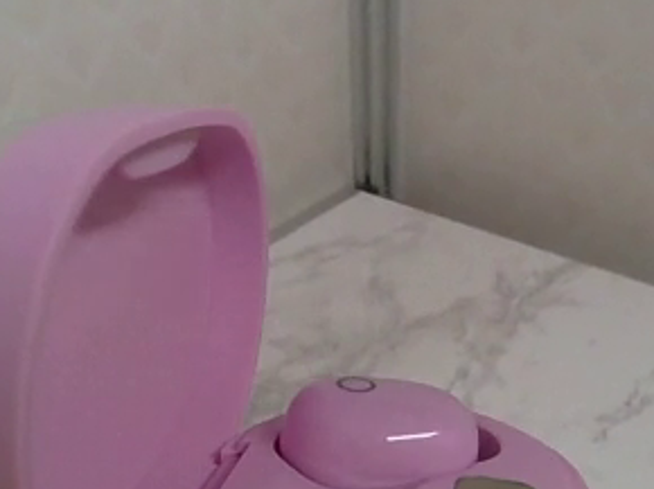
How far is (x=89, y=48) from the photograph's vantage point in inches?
24.62

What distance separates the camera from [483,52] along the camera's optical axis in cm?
80.3

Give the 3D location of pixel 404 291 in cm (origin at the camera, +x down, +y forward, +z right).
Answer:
(3.9, 70.4, 6.3)

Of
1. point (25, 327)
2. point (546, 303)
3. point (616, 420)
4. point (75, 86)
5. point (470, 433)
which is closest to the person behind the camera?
point (25, 327)

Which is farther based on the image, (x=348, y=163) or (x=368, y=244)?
(x=348, y=163)

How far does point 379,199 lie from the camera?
0.851 m

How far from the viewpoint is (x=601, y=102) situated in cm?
74.8

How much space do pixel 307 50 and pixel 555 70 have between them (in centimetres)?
21.8

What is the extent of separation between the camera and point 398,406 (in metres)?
0.090

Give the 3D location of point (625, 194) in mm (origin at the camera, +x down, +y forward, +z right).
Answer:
(-42, 761, 259)

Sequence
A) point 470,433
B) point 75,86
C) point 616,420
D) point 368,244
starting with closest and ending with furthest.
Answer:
point 470,433, point 616,420, point 75,86, point 368,244

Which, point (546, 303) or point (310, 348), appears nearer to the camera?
point (310, 348)

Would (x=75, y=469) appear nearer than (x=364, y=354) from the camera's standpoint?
Yes

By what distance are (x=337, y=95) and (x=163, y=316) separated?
78.2 cm

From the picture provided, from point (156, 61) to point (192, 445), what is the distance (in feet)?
2.003

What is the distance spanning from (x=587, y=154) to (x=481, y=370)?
0.262 meters

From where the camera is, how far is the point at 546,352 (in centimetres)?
62.5

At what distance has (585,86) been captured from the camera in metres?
0.752

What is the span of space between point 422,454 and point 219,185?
0.122 ft

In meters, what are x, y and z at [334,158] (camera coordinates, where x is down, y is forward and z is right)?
(-0.082, 0.888, 0.009)

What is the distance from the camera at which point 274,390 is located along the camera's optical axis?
59.6cm

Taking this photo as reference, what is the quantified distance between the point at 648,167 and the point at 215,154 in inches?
27.82

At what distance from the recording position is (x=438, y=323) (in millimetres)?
663
